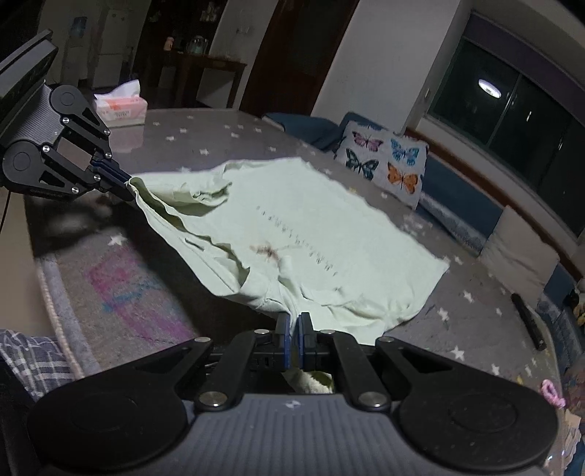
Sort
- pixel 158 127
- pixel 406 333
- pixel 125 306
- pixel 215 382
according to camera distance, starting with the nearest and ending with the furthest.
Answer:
pixel 215 382, pixel 125 306, pixel 406 333, pixel 158 127

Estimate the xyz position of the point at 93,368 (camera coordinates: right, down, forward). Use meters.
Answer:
(-0.149, 0.085, 0.150)

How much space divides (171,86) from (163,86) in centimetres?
16.9

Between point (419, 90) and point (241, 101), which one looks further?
point (241, 101)

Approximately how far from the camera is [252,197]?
15.20 inches

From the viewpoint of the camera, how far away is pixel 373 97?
5.985 feet

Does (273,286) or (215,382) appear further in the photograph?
(273,286)

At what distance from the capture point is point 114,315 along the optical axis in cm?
18.9

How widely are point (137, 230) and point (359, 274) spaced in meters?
0.27

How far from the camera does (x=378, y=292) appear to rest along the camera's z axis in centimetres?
32.7

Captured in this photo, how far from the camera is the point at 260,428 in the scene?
0.05m

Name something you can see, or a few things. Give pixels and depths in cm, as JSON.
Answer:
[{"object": "round ceiling lamp", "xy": [489, 88], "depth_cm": 169.4}]

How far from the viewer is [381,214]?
1.701 feet

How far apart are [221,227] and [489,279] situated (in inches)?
23.01

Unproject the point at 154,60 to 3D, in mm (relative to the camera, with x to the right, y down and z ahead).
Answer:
(-1411, -1971, 1982)

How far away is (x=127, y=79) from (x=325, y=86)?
3.52 m

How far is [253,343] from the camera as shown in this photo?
9.2 centimetres

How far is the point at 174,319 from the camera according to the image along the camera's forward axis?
0.693ft
